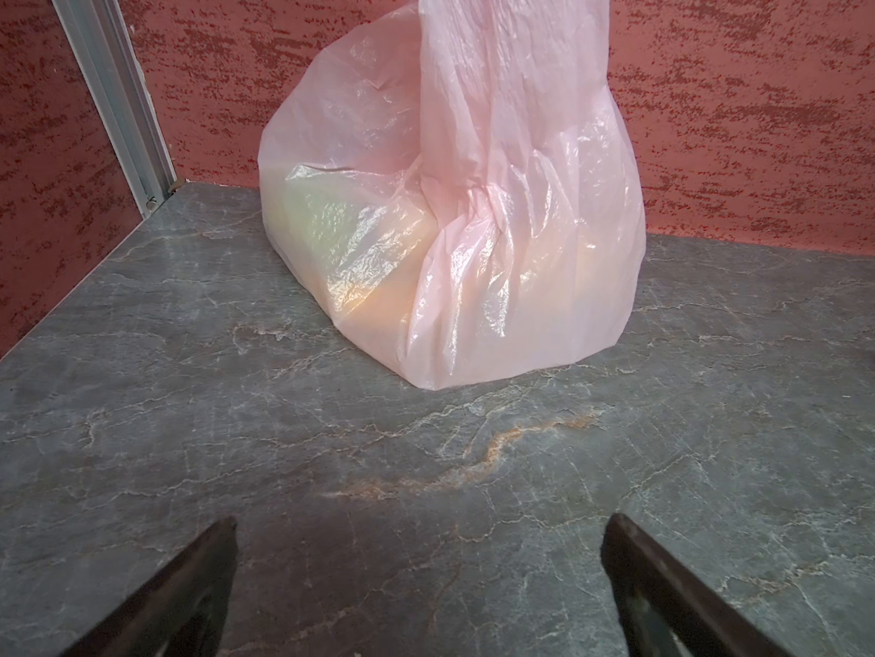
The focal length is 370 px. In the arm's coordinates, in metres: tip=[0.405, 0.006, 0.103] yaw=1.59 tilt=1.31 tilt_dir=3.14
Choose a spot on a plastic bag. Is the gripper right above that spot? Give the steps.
Plastic bag: pixel (450, 190)
Going straight down, the gripper lands at: (395, 631)
Error right in the image ≈ 0.018 m
Error up in the image ≈ 0.170 m
Image right, in the arm's axes = (cos(yaw), sin(yaw)) = (cos(1.59), sin(1.59)) = (-0.019, 1.000)
Image up, in the arm's axes = (-sin(yaw), cos(yaw)) = (-1.000, -0.019)
Move = error right × image right + error up × image up = 0.018 × (-0.019, 1.000) + 0.170 × (-1.000, -0.019) = (-0.170, 0.015) m
New position = tip + move = (0.405, 0.006) + (-0.170, 0.015) = (0.235, 0.021) m
Length of the move = √((-0.170)² + 0.015²) = 0.171 m
Lined up (within 0.02 m)? 0.171 ≥ 0.02, so no
